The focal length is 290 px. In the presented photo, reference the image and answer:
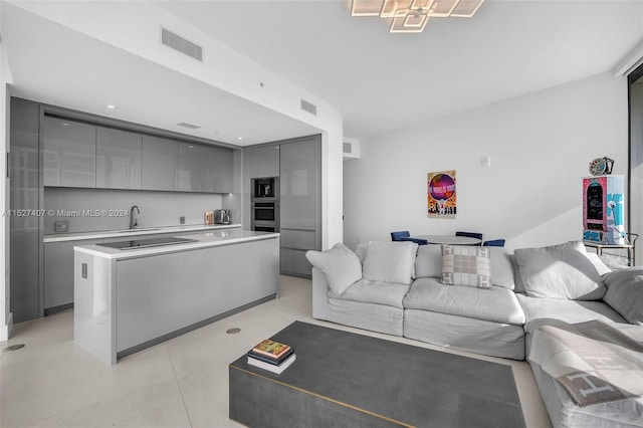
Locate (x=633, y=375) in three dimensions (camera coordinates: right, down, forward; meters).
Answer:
(1.57, 0.81, 1.47)

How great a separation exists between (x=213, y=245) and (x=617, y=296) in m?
3.72

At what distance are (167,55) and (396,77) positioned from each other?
9.06 feet

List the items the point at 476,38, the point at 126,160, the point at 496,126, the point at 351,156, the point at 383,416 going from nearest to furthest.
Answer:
the point at 383,416 < the point at 476,38 < the point at 126,160 < the point at 496,126 < the point at 351,156

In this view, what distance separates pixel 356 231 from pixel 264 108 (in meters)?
4.34

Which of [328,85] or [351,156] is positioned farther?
[351,156]

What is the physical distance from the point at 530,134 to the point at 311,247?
13.7ft

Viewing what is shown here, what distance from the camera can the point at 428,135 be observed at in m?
6.05

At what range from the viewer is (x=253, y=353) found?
5.61ft

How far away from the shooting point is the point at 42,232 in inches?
132

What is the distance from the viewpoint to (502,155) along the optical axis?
519 centimetres

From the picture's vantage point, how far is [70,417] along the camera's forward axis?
5.94ft

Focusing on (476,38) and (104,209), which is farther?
(104,209)

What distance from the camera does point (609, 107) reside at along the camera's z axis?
13.9ft

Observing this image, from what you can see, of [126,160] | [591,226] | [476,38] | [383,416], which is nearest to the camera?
[383,416]

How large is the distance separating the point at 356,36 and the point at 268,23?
0.88m

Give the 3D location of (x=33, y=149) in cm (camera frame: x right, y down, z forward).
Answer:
(-326, -73, 332)

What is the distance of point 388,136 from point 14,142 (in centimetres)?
608

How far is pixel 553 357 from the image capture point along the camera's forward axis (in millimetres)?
1698

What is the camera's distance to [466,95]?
4754 mm

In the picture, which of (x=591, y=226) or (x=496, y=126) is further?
(x=496, y=126)

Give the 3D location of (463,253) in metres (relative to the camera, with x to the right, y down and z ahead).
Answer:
(1.51, 0.42, 3.11)

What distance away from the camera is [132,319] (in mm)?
2545
